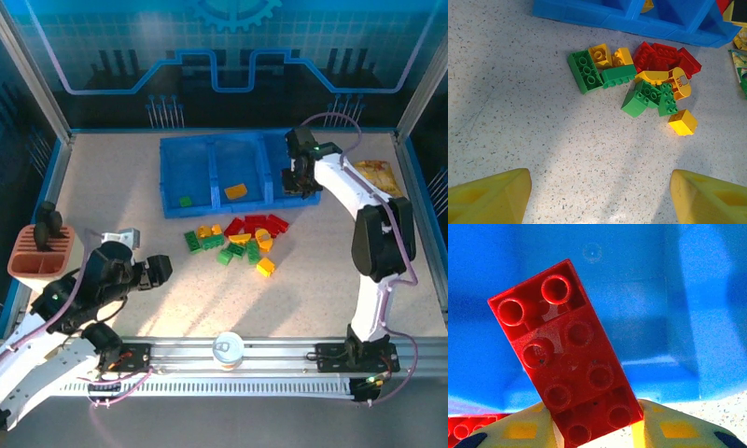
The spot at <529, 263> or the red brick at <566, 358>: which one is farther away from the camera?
The spot at <529, 263>.
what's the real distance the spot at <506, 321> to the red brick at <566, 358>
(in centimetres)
About 2.6 cm.
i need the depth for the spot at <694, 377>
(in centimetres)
About 14.1 cm.
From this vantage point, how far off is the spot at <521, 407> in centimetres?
About 14.6 cm.
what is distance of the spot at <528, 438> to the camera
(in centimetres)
About 6.4 cm.
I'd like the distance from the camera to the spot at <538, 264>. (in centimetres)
About 17.4 cm.
